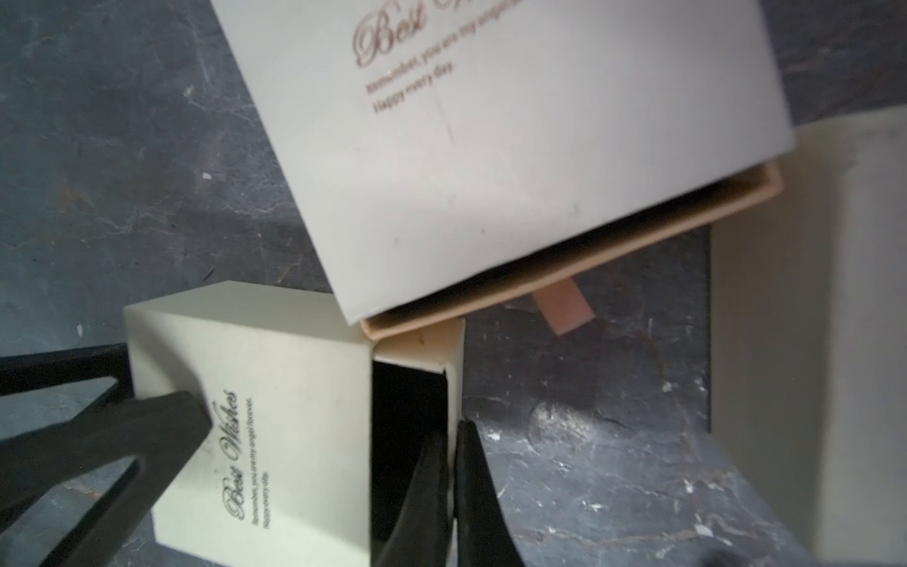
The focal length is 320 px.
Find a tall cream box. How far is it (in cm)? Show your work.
Location: (474, 128)
Endpoints: (283, 173), (764, 28)
Apparent size = sqrt((764 - 283)^2 + (173 - 28)^2) = 502 px
Actual size: about 9.5 cm
Distance from the camera = focal length * actual size / apparent size = 320 * 9.5 / 502 = 6.1 cm
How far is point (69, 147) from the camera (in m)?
0.133
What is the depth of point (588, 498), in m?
0.110
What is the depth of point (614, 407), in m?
0.103
